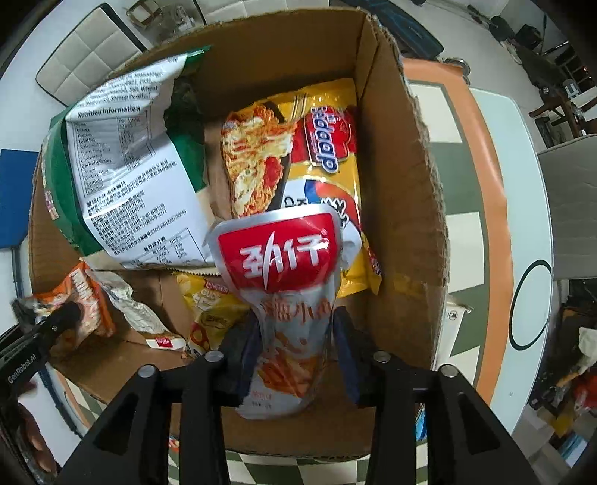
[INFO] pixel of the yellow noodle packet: (299, 160)
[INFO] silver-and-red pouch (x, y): (287, 299)
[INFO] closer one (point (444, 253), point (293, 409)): Point (444, 253)
